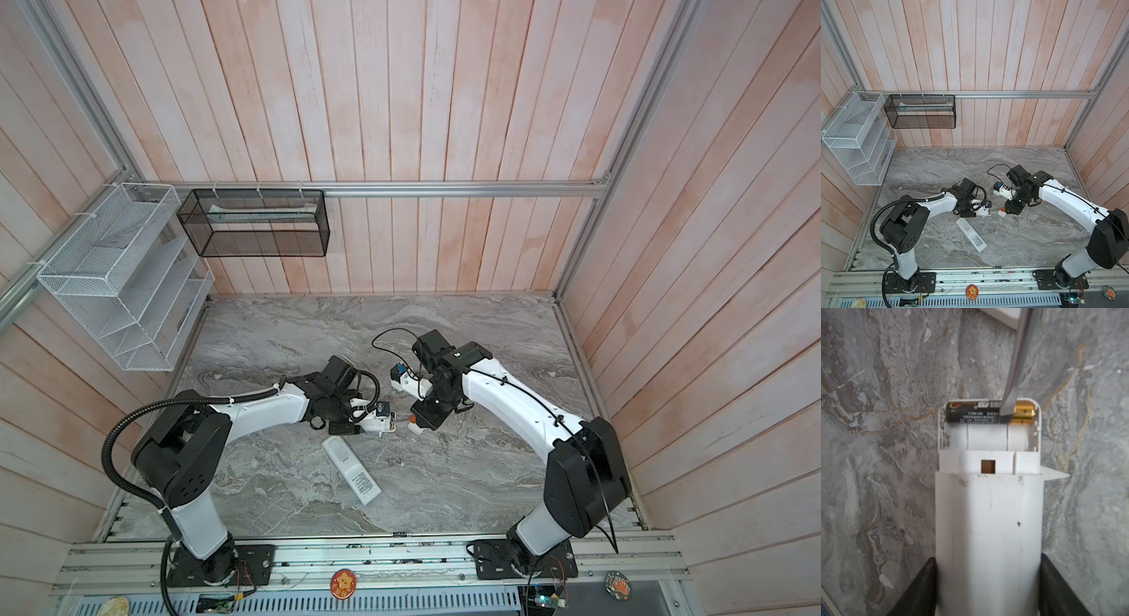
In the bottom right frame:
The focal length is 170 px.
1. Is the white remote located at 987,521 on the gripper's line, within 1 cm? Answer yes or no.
No
